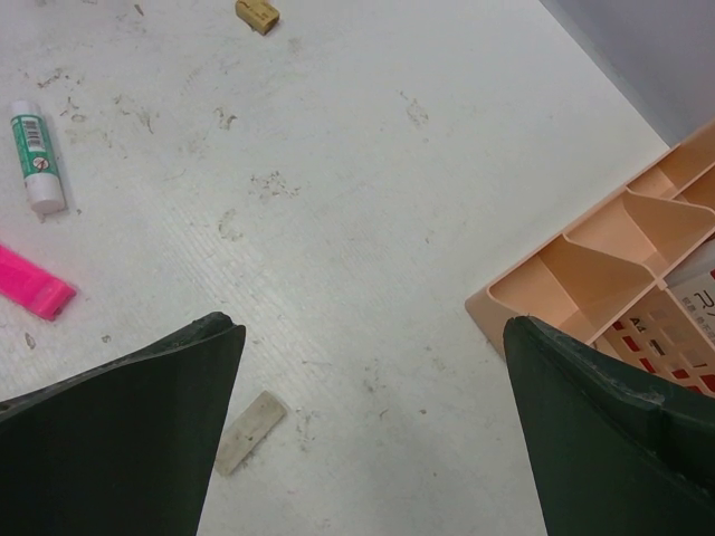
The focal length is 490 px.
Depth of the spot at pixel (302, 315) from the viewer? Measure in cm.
35.2 centimeters
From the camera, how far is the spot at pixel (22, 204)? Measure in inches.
13.5 inches
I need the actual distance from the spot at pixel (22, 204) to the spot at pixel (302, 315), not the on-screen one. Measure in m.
0.208 meters
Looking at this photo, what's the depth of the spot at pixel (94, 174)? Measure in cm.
35.9 centimeters
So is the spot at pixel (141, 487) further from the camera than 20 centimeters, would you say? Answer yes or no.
no
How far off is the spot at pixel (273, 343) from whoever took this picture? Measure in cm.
34.2 centimeters
